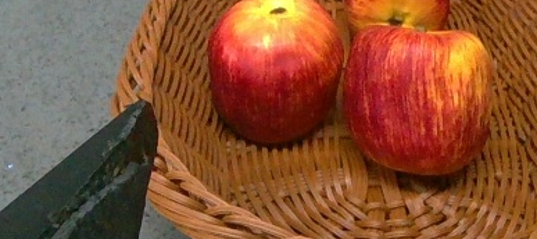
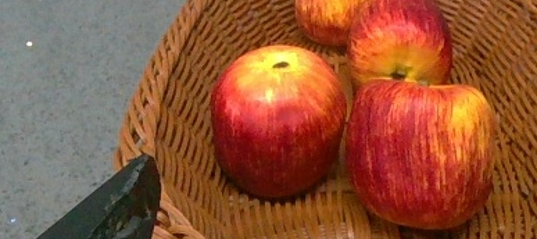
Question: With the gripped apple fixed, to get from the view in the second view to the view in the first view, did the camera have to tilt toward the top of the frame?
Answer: no

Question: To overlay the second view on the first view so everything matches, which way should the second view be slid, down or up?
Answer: up

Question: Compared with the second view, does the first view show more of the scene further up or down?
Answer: down

